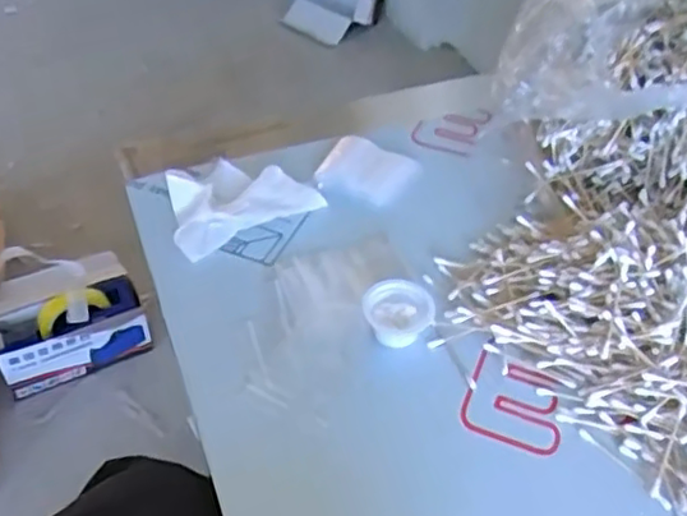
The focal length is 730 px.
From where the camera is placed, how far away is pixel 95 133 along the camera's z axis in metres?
1.661

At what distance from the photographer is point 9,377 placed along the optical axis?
1.019 meters

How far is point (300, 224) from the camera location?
66.2 centimetres

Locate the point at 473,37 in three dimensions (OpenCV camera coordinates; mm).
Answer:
(354, -601, 2004)

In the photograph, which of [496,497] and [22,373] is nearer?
[496,497]

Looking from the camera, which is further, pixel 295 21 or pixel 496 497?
pixel 295 21

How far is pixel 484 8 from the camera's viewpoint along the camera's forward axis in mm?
1967

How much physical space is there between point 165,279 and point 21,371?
516 millimetres

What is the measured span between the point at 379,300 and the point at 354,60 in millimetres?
1340

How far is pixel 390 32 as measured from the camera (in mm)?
1828

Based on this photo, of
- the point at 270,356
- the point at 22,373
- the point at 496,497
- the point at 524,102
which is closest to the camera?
the point at 496,497

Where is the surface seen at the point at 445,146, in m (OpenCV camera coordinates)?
(0.104, -0.115, 0.753)

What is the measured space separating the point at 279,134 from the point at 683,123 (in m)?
0.385

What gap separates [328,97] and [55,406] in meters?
1.014

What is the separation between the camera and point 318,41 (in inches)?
71.97

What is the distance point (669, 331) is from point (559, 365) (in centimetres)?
7.9

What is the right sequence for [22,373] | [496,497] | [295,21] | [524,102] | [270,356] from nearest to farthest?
[496,497] → [270,356] → [524,102] → [22,373] → [295,21]

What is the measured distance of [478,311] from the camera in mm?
581

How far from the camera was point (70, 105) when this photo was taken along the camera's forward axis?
1647mm

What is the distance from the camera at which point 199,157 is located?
2.402 feet

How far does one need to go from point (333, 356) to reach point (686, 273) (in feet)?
0.861

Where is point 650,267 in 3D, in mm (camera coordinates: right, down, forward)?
(225, 7, 537)
